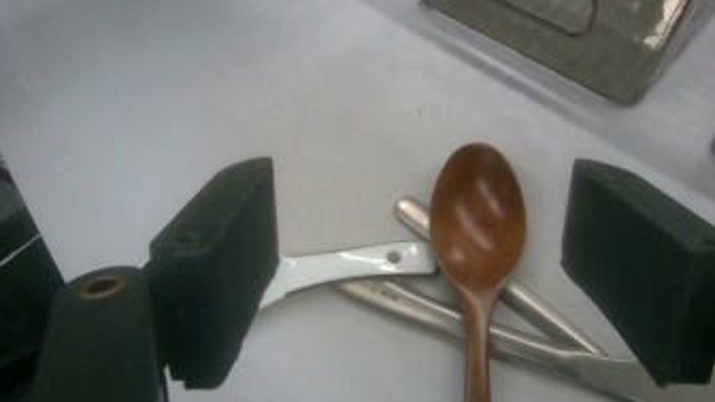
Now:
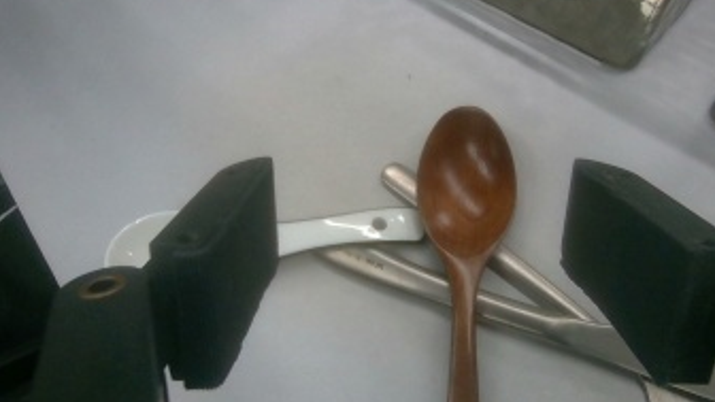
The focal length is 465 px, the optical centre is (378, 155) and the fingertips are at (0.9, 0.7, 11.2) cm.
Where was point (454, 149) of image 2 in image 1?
[465, 185]
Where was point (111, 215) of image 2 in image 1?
[128, 238]
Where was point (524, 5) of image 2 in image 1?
[530, 42]
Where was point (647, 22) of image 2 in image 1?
[649, 61]
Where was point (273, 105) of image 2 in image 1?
[286, 137]
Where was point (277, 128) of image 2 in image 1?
[290, 160]
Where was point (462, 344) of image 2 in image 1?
[476, 376]
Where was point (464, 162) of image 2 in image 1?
[475, 197]
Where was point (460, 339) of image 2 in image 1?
[474, 370]
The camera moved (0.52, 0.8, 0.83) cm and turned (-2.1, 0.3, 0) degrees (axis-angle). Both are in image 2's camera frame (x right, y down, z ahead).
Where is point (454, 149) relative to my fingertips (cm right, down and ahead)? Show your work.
Same point in image 1: (465, 185)
Lens distortion: small
Corrected for the turn = (465, 185) rotated by (2.1, -0.3, 0) degrees = (462, 168)
Parallax in y = 168 - 149 = 19 px
Pixels from centre = 168 - 155 = 13 px
Depth = (focal length · move down - pixels from centre · move ahead) / parallax = (465 · 0.8 - 13 · 0.83) / 19 = (372 - 10.79) / 19 = 361.21 / 19 = 19.0 cm
Right of the camera = (x - centre x) · depth / focal length = (454 - 378) · 19.0 / 465 = 3.1 cm
Down from the camera = (y - centre y) · depth / focal length = (149 - 155) · 19.0 / 465 = -0.2 cm
From the fingertips = (right, down, depth) - fingertips = (3.1, -0.2, 19.0) - (0.9, 0.7, 11.2) = (2.2, -0.9, 7.8) cm
Is that point where the fingertips would close? no
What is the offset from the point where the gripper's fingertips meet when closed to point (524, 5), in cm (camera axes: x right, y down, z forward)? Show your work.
Same point in image 1: (530, 42)
Lens distortion: small
Corrected for the turn = (530, 42) rotated by (2.1, -0.3, 0) degrees = (529, 24)
Parallax in y = 24 - 5 = 19 px
Pixels from centre = 24 - 155 = -131 px
Depth = (focal length · move down - pixels from centre · move ahead) / parallax = (465 · 0.8 - (-131) · 0.83) / 19 = (372 - (-108.73)) / 19 = 480.73 / 19 = 25.3 cm
Right of the camera = (x - centre x) · depth / focal length = (524 - 378) · 25.3 / 465 = 7.9 cm
Down from the camera = (y - centre y) · depth / focal length = (5 - 155) · 25.3 / 465 = -8.2 cm
From the fingertips = (right, down, depth) - fingertips = (7.9, -8.2, 25.3) - (0.9, 0.7, 11.2) = (7.0, -8.9, 14.1) cm
Is that point where the fingertips would close? no
